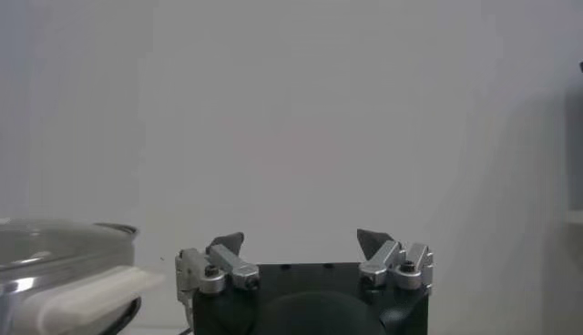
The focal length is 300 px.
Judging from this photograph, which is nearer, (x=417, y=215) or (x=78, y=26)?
(x=417, y=215)

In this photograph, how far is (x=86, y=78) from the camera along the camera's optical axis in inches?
22.28

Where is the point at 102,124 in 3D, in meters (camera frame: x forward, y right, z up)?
(0.564, -0.363, 0.092)

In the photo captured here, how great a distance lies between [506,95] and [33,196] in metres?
0.89

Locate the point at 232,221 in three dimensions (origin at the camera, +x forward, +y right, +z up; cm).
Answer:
(53.7, -10.9, -8.7)

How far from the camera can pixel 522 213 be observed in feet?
1.59

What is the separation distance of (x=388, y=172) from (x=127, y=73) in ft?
1.66

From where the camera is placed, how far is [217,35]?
20.89 inches

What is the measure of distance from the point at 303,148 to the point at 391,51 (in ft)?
0.71

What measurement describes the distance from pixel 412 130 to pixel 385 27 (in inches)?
6.99

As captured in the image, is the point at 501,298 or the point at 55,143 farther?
the point at 55,143

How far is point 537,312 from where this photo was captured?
485mm

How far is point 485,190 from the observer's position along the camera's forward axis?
0.49 m

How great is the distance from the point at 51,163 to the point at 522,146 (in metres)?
0.85

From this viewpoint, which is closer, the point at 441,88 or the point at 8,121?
the point at 441,88

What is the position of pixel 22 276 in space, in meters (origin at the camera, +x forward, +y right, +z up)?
(0.175, -0.159, -0.061)

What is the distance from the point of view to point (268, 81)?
0.52 metres

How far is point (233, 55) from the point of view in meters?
0.53

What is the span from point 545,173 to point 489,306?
23.6 centimetres

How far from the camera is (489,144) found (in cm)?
48.7

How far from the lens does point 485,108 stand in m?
0.49
